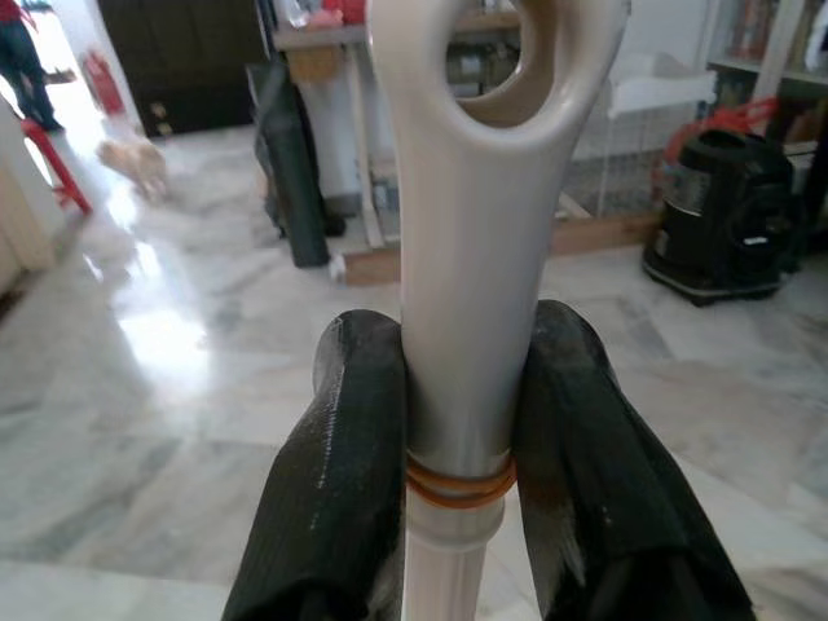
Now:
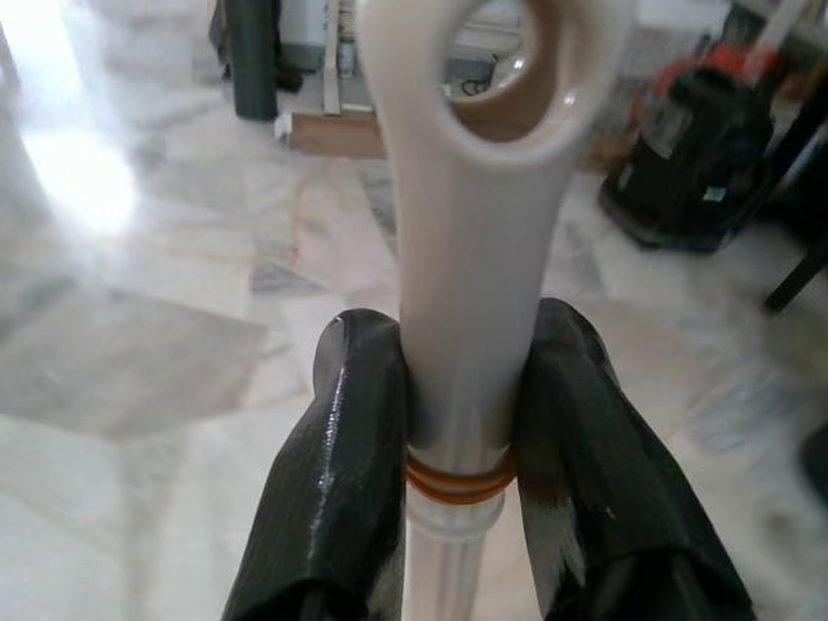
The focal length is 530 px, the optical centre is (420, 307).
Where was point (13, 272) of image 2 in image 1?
[130, 442]
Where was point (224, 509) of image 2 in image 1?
out of view
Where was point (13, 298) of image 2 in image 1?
[132, 465]
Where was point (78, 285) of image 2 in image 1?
[184, 443]
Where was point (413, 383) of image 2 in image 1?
on the gripper
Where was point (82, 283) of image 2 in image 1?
[187, 442]
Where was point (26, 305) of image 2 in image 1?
[144, 470]
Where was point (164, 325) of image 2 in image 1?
[263, 466]
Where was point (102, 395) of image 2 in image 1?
[218, 542]
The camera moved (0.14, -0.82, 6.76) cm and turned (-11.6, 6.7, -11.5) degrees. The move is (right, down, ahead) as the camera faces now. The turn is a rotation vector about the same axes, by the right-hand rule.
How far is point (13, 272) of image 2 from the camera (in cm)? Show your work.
Same point in image 1: (130, 442)
Lens distortion: small
Without the rotation = (130, 442) rotated by (11.6, -6.7, 11.5) degrees = (39, 269)
Parallax in x = 39 - 13 = 26 px
Pixels from centre = 39 - 420 = -381 px
Depth = (focal length · move right - pixels from centre · move ahead) / parallax = (530 · 0.14 - (-381) · 6.76) / 26 = (74.2 - (-2575.56)) / 26 = 2649.76 / 26 = 101.9 cm
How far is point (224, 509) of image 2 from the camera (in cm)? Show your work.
Same point in image 1: out of view, so can't triangulate
Estimated depth ≈ 80.0 cm
